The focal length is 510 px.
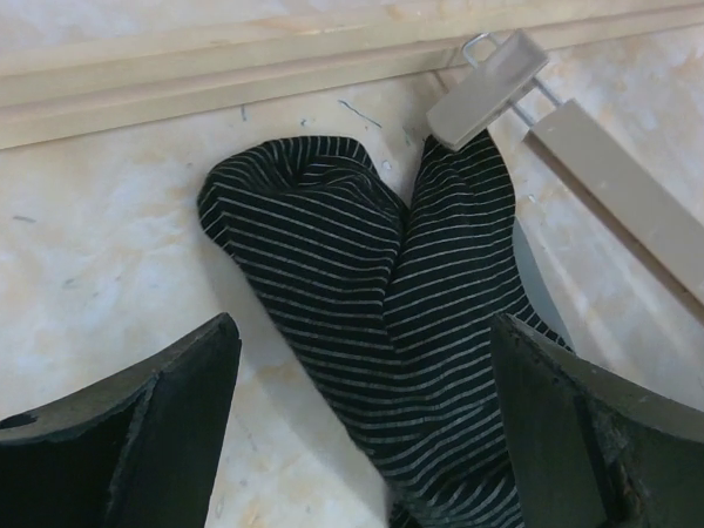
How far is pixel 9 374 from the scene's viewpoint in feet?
0.633

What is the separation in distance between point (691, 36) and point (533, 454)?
0.343 meters

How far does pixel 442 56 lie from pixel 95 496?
23.9 centimetres

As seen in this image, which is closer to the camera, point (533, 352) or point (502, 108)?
point (533, 352)

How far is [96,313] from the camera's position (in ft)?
0.670

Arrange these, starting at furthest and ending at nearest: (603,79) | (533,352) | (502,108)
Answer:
(603,79)
(502,108)
(533,352)

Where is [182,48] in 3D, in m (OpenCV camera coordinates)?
(-0.060, -0.077, 0.181)

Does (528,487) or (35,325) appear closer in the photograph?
(528,487)

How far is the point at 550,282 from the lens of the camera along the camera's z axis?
26.8cm

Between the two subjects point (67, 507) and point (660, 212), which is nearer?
point (67, 507)

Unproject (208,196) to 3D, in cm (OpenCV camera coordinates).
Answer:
(-5.8, -2.8, 20.8)

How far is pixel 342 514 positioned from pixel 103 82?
0.197 m

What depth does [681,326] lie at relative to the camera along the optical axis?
0.289 m

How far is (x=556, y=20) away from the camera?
246 millimetres

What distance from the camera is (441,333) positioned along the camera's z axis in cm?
19.4

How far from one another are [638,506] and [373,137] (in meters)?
0.207

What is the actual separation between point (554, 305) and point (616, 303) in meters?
0.042

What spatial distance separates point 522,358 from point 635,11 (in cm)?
24.4

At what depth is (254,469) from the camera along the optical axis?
8.37 inches

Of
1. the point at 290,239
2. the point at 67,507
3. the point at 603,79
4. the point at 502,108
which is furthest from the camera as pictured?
the point at 603,79

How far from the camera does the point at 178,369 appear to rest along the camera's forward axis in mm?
102

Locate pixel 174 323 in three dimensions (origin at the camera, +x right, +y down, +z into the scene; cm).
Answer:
(-7.4, 2.5, 21.2)

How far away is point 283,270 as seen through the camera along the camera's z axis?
19.2cm
